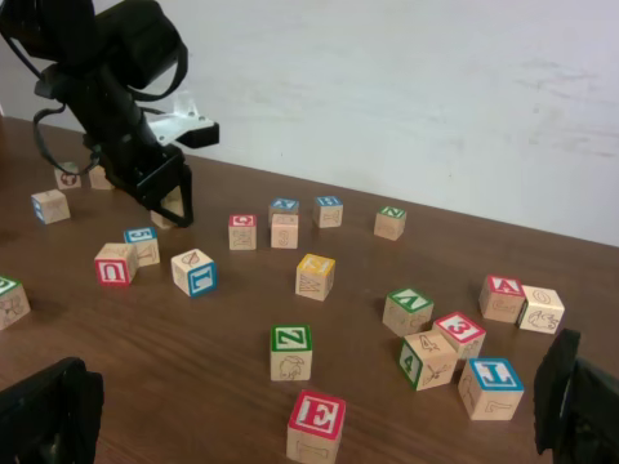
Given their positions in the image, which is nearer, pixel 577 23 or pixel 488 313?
pixel 488 313

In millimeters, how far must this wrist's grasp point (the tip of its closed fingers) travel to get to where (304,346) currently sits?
223

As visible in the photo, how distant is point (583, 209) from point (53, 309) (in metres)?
0.621

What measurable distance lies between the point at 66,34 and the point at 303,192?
1.260ft

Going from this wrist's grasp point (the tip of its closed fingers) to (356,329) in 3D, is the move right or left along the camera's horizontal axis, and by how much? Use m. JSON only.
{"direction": "right", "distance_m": 0.045}

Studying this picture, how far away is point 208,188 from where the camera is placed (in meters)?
0.633

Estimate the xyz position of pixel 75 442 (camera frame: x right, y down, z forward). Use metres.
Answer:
(-0.047, 0.042, 0.082)

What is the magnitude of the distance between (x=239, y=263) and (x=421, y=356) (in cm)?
22.5

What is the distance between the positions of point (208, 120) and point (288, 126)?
0.202 metres

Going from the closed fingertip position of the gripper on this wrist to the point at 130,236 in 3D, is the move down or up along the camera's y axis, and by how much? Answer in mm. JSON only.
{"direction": "up", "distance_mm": 30}

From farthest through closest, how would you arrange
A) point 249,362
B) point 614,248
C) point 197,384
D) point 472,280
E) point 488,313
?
point 614,248, point 472,280, point 488,313, point 249,362, point 197,384

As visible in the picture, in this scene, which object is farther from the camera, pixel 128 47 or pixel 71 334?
pixel 128 47

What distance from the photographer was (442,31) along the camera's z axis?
525 mm

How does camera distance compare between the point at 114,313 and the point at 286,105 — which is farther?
the point at 286,105

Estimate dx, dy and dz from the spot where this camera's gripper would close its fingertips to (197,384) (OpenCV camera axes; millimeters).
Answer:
(-81, 80, 215)

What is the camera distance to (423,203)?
630 mm

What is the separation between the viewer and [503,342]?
0.375 m

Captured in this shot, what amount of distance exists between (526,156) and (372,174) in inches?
8.25

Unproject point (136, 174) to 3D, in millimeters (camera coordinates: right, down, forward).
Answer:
(-178, -59, 423)

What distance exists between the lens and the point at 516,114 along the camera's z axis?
0.532 meters

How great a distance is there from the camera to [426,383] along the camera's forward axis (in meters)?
0.317

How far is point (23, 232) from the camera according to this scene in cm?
48.7

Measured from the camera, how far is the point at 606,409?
0.240ft

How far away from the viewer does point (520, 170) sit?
1.829 ft

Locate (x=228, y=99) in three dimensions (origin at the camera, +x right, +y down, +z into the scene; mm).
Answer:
(-133, -218, 687)

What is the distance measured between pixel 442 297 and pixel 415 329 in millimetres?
79

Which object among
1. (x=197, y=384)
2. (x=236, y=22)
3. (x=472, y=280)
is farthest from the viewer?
(x=236, y=22)
